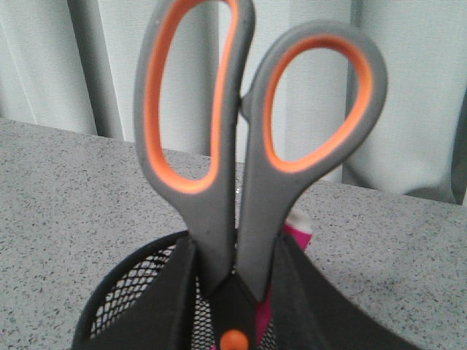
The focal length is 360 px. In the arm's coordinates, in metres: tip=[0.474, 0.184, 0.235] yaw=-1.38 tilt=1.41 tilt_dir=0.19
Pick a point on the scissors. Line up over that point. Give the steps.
Scissors: at (261, 186)
Where the gripper would land: (238, 264)
Error right in the picture ~ 0.006 m
Error up in the picture ~ -0.003 m
Picture right, in the arm's axes = (cos(yaw), sin(yaw)) = (cos(-1.38), sin(-1.38)) = (0.190, -0.982)
Picture up, in the arm's axes = (-sin(yaw), cos(yaw)) = (0.982, 0.190)
Move = error right * picture right + error up * picture up = 0.006 * (0.190, -0.982) + (-0.003) * (0.982, 0.190) = (-0.002, -0.006) m
New position = tip + move = (0.474, 0.184) + (-0.002, -0.006) = (0.472, 0.178) m
Distance to move = sqrt((-0.002)**2 + (-0.006)**2) = 0.006 m
Already lined up (within 0.02 m)? 0.006 < 0.02, so yes
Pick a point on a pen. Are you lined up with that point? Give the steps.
Pen: at (296, 233)
Where the gripper would land: (238, 264)
Error right in the picture ~ 0.021 m
Error up in the picture ~ 0.006 m
Picture right, in the arm's axes = (cos(yaw), sin(yaw)) = (cos(-1.38), sin(-1.38)) = (0.190, -0.982)
Picture up, in the arm's axes = (-sin(yaw), cos(yaw)) = (0.982, 0.190)
Move = error right * picture right + error up * picture up = 0.021 * (0.190, -0.982) + 0.006 * (0.982, 0.190) = (0.010, -0.019) m
New position = tip + move = (0.474, 0.184) + (0.010, -0.019) = (0.484, 0.165) m
Distance to move = sqrt(0.010**2 + (-0.019)**2) = 0.021 m
Lined up (within 0.02 m)? 0.021 >= 0.02, so no
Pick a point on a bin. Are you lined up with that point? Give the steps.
Bin: at (123, 292)
Where the gripper would land: (238, 264)
Error right in the picture ~ -0.044 m
Error up in the picture ~ 0.011 m (as if seen from straight overhead; perspective puts the point's pixel below the landing spot)
Picture right, in the arm's axes = (cos(yaw), sin(yaw)) = (cos(-1.38), sin(-1.38)) = (0.190, -0.982)
Picture up, in the arm's axes = (-sin(yaw), cos(yaw)) = (0.982, 0.190)
Move = error right * picture right + error up * picture up = -0.044 * (0.190, -0.982) + 0.011 * (0.982, 0.190) = (0.002, 0.045) m
New position = tip + move = (0.474, 0.184) + (0.002, 0.045) = (0.476, 0.229) m
Distance to move = sqrt(0.002**2 + 0.045**2) = 0.045 m
Lined up (within 0.02 m)? 0.045 >= 0.02, so no
